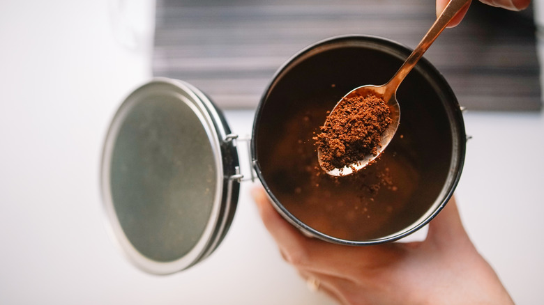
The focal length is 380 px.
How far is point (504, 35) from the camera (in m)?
0.277
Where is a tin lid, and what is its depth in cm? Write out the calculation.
Position in the image: (168, 177)
Endpoints: (168, 79), (168, 273)
Apparent span = 273 - 79 = 194 px
Real span ≈ 10.7 cm
Distance = focal length · real span / apparent span = 380 · 10.7 / 194 = 21.0 cm
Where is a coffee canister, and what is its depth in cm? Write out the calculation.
Position in the image: (204, 163)
Endpoints: (104, 189), (464, 127)
Apparent span = √((464 - 104)² + (189 - 127)²) = 365 px
Real span ≈ 18.4 cm
Distance = focal length · real span / apparent span = 380 · 18.4 / 365 = 19.2 cm
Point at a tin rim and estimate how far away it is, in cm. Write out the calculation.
Position in the image: (449, 110)
Endpoints: (286, 62), (451, 196)
Apparent span = √((451 - 286)² + (196 - 62)²) = 213 px
Real span ≈ 9.8 cm
Distance = focal length · real span / apparent span = 380 · 9.8 / 213 = 17.5 cm
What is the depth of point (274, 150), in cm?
19.0
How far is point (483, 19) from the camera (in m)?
0.278
